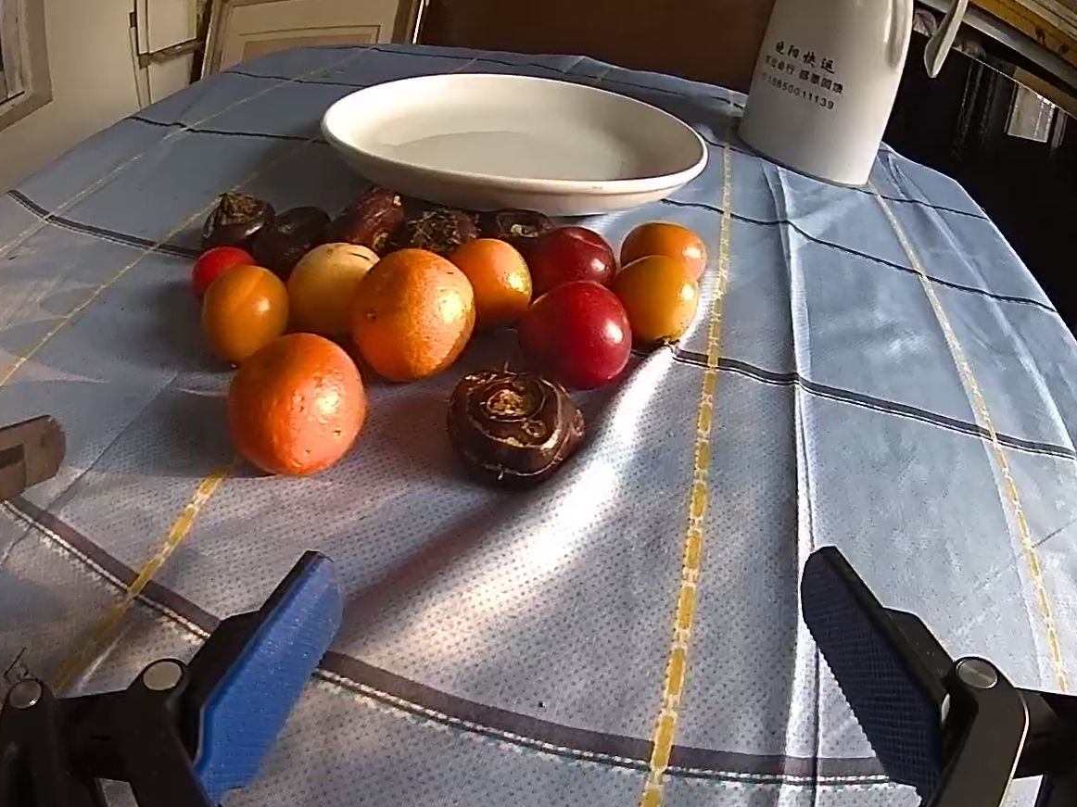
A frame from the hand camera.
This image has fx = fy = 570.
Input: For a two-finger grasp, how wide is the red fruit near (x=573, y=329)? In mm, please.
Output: About 38 millimeters across.
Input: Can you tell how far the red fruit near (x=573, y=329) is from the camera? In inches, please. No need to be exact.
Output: Its depth is about 8 inches.
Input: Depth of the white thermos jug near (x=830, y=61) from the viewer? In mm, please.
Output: Close to 393 millimeters.
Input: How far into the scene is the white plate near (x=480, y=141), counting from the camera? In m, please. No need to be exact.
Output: It's roughly 0.38 meters from the lens.
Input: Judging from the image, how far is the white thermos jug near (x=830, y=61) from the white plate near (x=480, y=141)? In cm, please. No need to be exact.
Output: Close to 31 centimeters.
